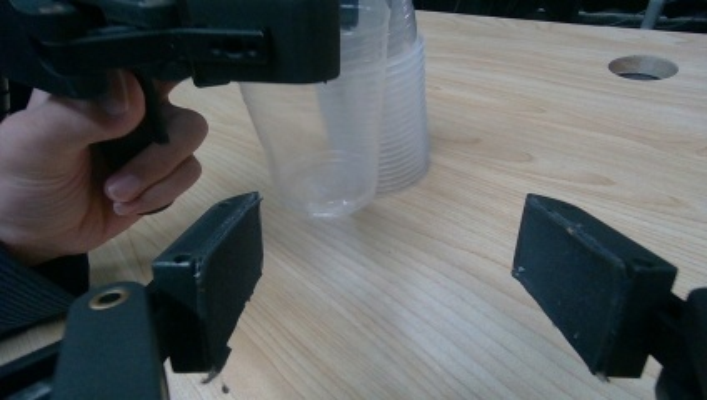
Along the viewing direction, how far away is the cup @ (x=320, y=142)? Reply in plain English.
About 15 cm.
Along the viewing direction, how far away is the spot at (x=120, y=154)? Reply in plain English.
About 16 cm.
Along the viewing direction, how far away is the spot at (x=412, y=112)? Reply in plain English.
About 22 cm.
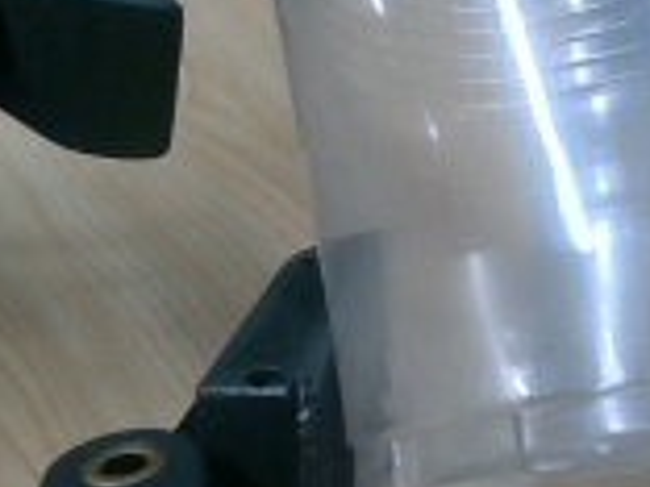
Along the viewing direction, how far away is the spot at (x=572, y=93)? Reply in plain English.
About 7 cm.
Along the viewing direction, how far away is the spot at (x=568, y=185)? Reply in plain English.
About 7 cm.
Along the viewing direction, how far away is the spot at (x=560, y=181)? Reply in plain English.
About 7 cm.
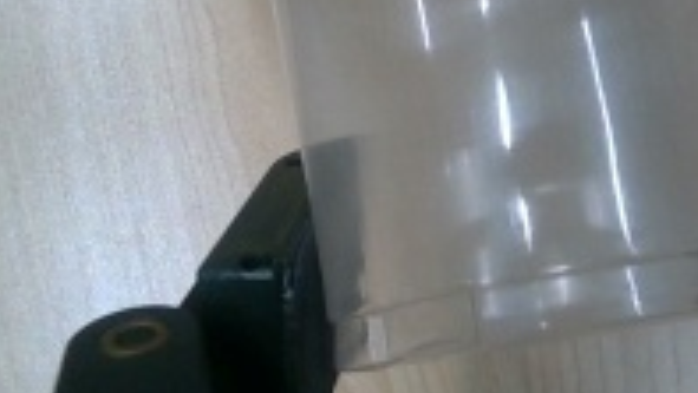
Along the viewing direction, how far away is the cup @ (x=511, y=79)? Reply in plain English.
About 7 cm.
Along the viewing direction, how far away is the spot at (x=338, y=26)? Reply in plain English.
About 8 cm.
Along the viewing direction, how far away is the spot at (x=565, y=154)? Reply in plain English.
About 7 cm.
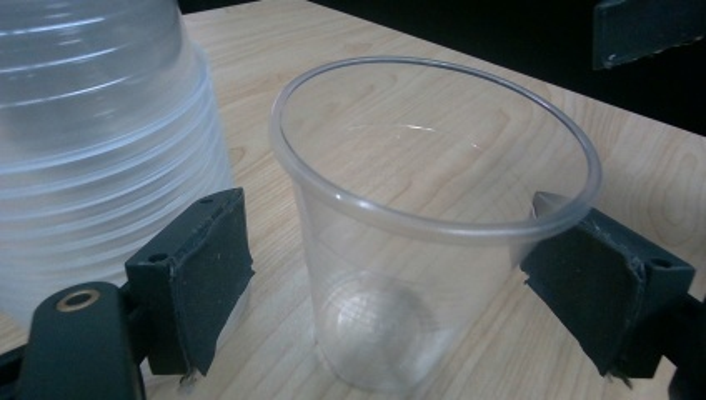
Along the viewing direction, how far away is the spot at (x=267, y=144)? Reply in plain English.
About 23 cm.
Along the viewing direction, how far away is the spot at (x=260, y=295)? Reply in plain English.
About 15 cm.
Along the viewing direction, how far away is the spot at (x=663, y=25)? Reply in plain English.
About 13 cm.
